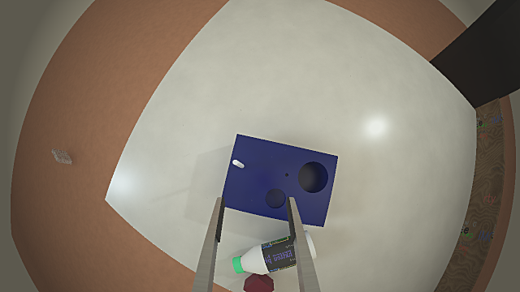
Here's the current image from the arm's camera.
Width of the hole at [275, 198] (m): 0.029
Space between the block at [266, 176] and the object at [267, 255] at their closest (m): 0.016
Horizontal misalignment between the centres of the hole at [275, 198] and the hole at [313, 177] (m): 0.061
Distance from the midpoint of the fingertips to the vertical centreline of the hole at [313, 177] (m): 0.078
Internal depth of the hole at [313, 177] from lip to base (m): 0.042
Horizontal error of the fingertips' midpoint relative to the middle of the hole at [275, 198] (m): 0.024
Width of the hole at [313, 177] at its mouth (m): 0.045
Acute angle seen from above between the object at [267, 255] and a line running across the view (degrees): 17
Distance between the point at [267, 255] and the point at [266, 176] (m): 0.123
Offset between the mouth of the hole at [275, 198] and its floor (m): 0.012
